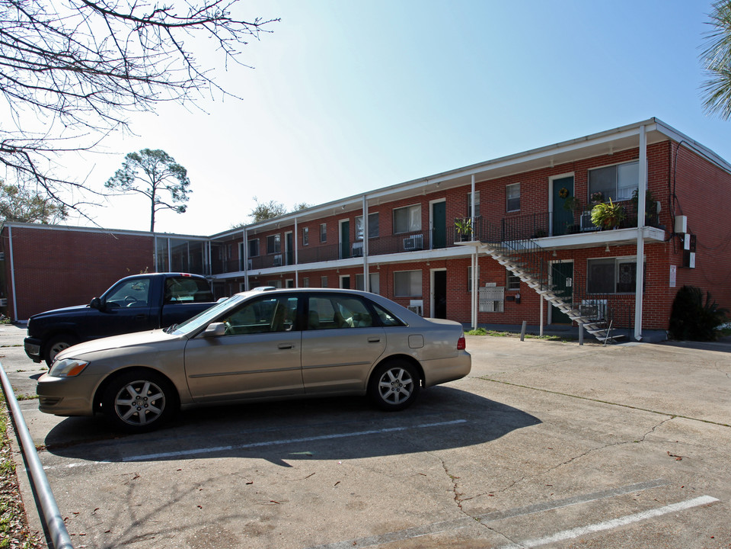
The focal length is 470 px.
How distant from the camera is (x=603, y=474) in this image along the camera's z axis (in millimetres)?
3720

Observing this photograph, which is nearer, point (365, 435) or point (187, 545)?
point (187, 545)

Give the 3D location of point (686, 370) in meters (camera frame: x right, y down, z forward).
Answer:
(5.75, 1.71, 8.31)

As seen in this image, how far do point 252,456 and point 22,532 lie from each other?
5.53 ft

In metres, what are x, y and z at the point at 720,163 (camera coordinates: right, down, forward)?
(12.07, -3.76, 15.74)

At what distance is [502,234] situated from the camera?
1669 cm

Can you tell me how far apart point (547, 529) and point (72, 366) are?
4458 mm

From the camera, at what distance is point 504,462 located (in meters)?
4.01

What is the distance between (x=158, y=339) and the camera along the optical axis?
4922 millimetres

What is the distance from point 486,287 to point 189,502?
15.4m

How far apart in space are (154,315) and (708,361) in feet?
34.9

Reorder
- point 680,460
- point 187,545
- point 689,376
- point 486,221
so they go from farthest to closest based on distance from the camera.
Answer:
point 486,221, point 689,376, point 680,460, point 187,545

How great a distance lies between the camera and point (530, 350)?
1083 cm

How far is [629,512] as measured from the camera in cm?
310

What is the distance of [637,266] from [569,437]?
908 centimetres

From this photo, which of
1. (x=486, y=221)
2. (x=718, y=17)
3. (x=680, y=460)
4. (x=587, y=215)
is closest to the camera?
(x=680, y=460)

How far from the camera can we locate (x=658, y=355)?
9948 millimetres

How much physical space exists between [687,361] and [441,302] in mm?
11287

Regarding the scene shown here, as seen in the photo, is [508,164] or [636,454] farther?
[508,164]

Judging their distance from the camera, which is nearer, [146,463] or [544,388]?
[146,463]

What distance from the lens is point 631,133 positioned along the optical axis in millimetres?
12216

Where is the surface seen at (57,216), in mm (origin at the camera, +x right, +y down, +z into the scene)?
(-2686, -510, 4141)

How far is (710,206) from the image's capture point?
15.3m
